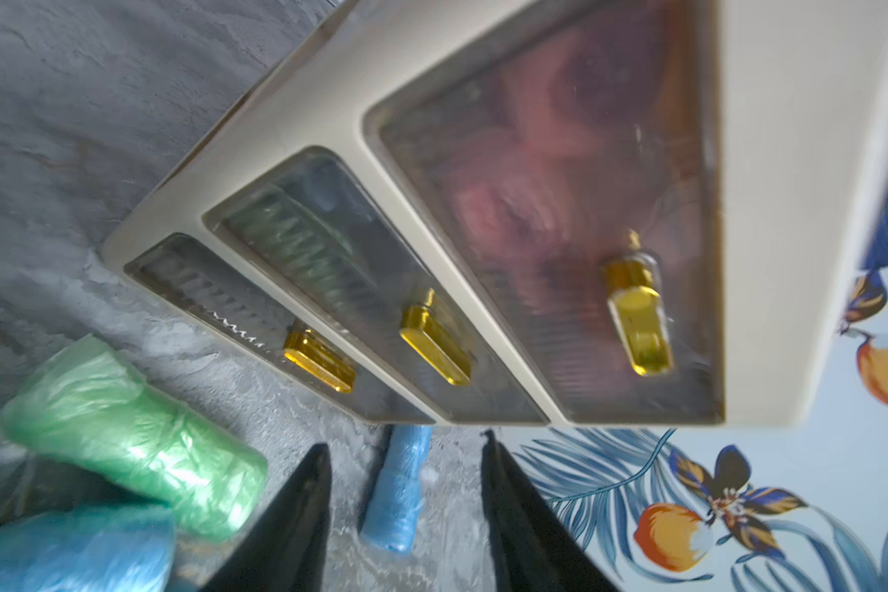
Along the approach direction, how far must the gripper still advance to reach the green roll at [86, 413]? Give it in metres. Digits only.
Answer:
0.026
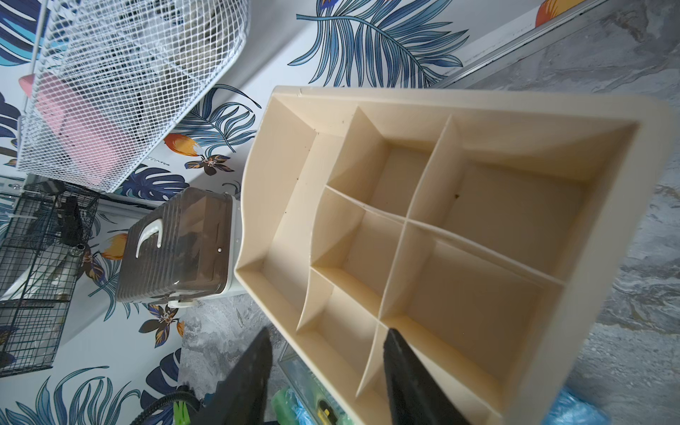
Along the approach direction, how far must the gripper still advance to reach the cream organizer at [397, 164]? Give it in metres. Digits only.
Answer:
0.098
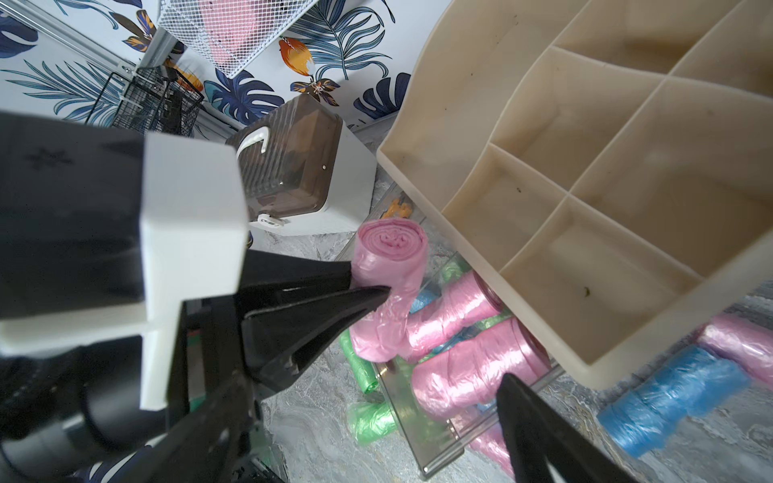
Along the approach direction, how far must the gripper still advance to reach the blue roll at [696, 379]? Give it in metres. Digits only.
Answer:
0.097
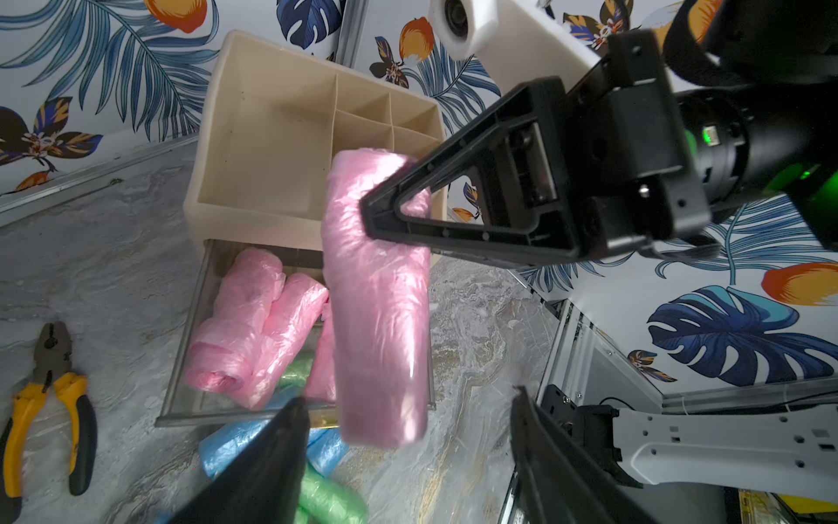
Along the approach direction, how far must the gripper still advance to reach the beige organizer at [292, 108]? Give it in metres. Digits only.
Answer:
0.258
